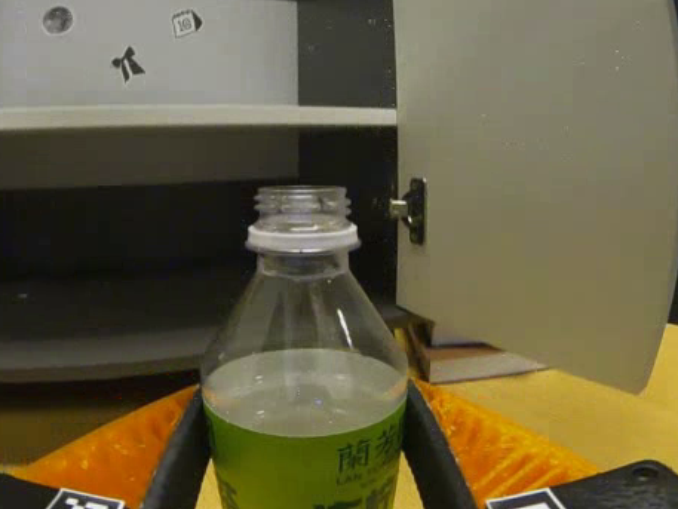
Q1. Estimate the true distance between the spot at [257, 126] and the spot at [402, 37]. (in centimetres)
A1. 16.0 centimetres

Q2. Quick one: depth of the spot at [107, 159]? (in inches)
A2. 20.0 inches

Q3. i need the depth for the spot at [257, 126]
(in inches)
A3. 13.2 inches

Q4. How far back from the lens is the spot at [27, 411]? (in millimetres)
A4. 409 millimetres

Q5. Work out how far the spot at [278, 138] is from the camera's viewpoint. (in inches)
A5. 23.9 inches

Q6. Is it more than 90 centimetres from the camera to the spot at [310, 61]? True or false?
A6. false

